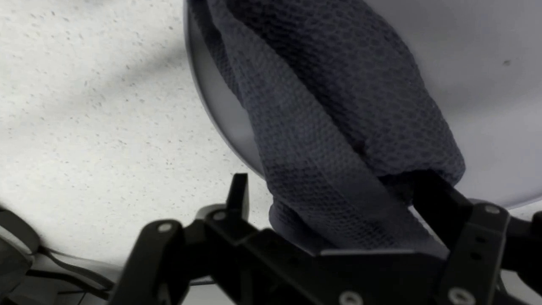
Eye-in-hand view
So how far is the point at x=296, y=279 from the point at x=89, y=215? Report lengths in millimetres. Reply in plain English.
Straight line: 361 millimetres.
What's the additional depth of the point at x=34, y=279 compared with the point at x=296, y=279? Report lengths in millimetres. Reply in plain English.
Around 430 millimetres, I think.
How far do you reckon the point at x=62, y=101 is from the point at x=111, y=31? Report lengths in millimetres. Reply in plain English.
88 millimetres
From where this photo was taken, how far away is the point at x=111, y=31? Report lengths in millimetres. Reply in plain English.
The camera is 195 millimetres from the point at x=111, y=31.
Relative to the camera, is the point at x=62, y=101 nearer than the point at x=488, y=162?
Nope
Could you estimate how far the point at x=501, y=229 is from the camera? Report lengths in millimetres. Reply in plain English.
97 millimetres.
